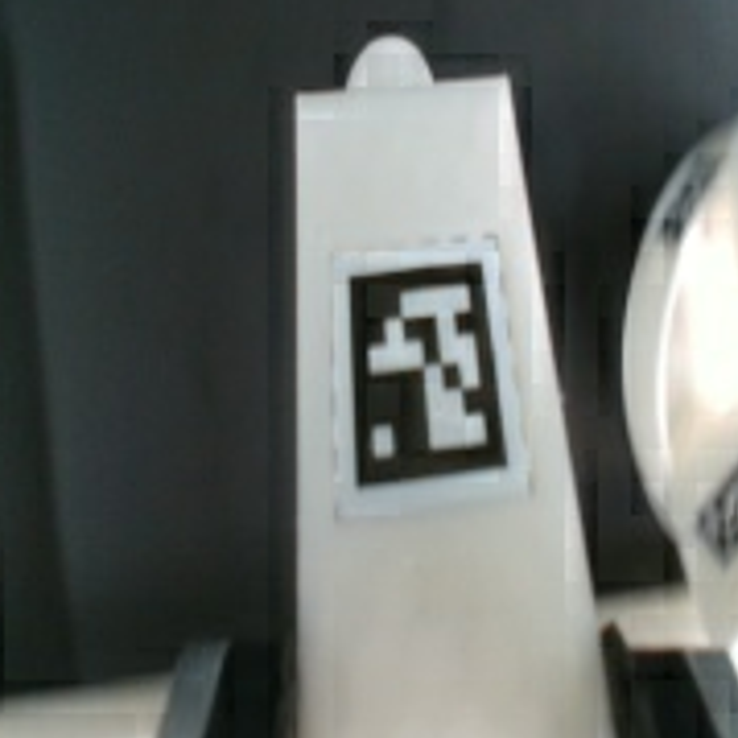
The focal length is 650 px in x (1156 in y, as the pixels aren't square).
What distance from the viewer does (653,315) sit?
218mm

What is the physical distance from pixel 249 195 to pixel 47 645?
12.6 centimetres

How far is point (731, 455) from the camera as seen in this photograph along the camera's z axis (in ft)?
0.650

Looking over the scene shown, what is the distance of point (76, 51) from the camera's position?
240mm

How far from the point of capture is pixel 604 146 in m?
0.235

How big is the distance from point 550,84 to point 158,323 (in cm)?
15.3

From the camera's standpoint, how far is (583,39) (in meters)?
0.232

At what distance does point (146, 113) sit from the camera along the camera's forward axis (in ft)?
0.793

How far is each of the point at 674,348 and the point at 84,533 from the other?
0.738ft

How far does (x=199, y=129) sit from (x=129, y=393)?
0.203 ft

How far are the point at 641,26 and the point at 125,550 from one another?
0.727 feet

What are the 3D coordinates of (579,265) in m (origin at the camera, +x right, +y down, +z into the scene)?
(0.079, -0.022, 0.239)

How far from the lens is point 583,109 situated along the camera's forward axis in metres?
0.234

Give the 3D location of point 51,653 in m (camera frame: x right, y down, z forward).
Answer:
(-0.122, 0.062, 0.261)

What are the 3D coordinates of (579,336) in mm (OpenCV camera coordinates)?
(79, -7, 242)

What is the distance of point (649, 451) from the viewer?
22.3 centimetres

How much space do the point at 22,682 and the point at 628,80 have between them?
0.263m

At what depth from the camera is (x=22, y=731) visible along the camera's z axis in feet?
0.833
